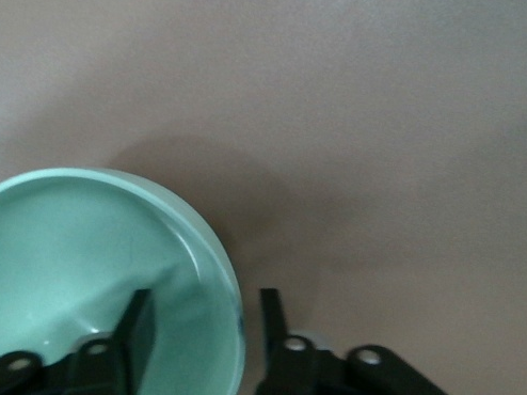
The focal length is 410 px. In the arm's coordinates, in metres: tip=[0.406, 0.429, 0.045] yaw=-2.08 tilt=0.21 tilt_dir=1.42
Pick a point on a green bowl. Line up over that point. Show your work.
Green bowl: at (50, 254)
Going straight down, the gripper lands at: (217, 286)
Gap right in the picture ≈ -0.073 m
Gap up in the picture ≈ 0.014 m
Picture right, in the arm's axes = (cos(yaw), sin(yaw)) = (cos(-2.08), sin(-2.08)) = (-0.487, -0.873)
Picture up, in the arm's axes = (-sin(yaw), cos(yaw)) = (0.873, -0.487)
Move = gap right × picture right + gap up × picture up = -0.073 × (-0.487, -0.873) + 0.014 × (0.873, -0.487) = (0.048, 0.057) m
Goal = tip + move = (0.406, 0.429) + (0.048, 0.057) = (0.454, 0.486) m
Distance to move = √(0.048² + 0.057²) = 0.075 m
Lined up to begin with (within 0.02 m)? 0.075 ≥ 0.02, so no
